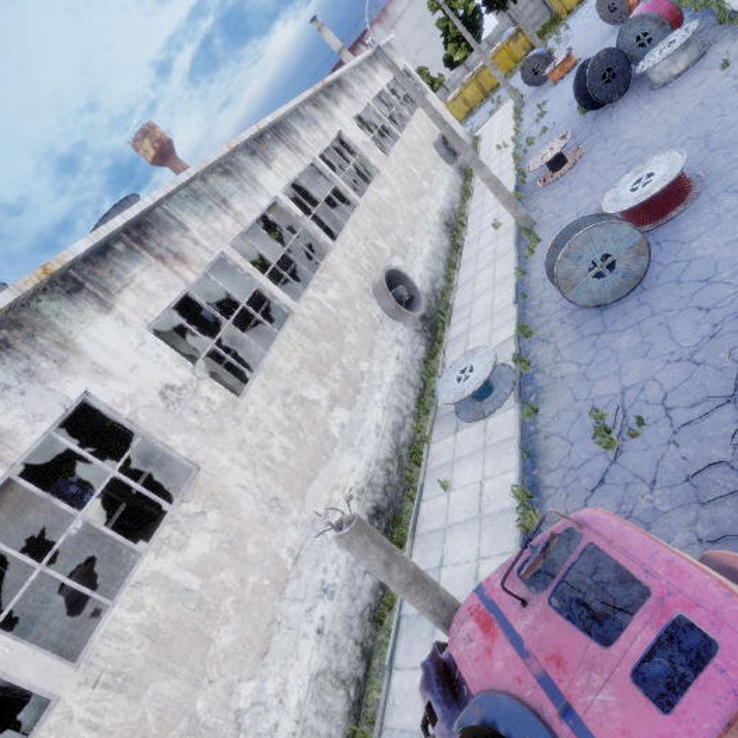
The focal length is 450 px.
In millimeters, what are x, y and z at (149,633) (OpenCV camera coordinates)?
(-3637, 4367, 7073)

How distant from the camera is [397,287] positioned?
666 inches

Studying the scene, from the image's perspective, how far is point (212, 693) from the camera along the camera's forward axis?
7.30 meters

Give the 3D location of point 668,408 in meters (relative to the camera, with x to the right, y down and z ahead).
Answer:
(5.38, 0.72, 8.47)

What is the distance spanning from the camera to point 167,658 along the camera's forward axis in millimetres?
7088

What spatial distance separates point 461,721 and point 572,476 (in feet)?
18.9

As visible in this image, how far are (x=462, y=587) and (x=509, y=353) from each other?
273 inches

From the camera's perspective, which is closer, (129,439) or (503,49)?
(129,439)

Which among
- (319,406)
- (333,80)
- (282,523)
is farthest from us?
(333,80)

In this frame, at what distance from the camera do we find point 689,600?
3432 millimetres

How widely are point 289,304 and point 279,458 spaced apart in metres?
4.87

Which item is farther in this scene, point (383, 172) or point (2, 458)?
point (383, 172)

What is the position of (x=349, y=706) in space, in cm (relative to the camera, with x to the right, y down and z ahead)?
(-41, 677, 884)

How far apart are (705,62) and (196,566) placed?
22.0 m

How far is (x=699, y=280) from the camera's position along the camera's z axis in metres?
10.0

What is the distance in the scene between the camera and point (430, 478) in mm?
12375

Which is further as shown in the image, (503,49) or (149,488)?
(503,49)

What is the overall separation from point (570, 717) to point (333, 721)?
264 inches

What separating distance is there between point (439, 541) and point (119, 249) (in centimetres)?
1003

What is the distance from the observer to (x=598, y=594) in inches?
284

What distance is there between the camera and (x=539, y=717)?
3810 millimetres

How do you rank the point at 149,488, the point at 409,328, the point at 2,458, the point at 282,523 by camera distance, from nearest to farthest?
the point at 2,458 < the point at 282,523 < the point at 409,328 < the point at 149,488

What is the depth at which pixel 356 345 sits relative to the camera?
569 inches
